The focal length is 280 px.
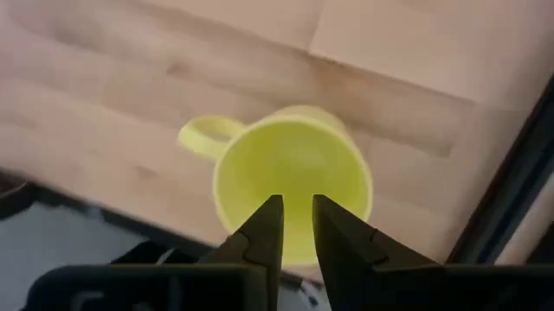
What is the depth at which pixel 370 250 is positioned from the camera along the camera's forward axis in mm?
62

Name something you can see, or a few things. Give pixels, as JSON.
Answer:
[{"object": "yellow-green mug", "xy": [293, 180]}]

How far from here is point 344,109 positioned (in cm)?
21.9

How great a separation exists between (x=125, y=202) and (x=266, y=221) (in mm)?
238

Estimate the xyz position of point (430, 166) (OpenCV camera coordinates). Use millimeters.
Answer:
(126, 6, 222)

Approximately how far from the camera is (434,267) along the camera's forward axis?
3.7 cm

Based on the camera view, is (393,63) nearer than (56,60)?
Yes

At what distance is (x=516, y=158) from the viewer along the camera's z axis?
0.20 m

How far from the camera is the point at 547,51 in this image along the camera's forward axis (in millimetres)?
190

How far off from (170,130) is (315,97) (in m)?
0.13

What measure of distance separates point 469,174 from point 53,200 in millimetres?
387

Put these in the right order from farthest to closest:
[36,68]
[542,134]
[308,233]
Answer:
[36,68]
[542,134]
[308,233]

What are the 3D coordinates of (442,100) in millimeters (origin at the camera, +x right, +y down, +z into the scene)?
(127, -44, 208)

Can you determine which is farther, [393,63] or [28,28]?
[28,28]

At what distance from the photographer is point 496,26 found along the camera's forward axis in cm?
19.1

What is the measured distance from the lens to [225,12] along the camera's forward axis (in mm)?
212

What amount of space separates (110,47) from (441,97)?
0.882 feet

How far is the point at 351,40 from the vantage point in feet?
0.67
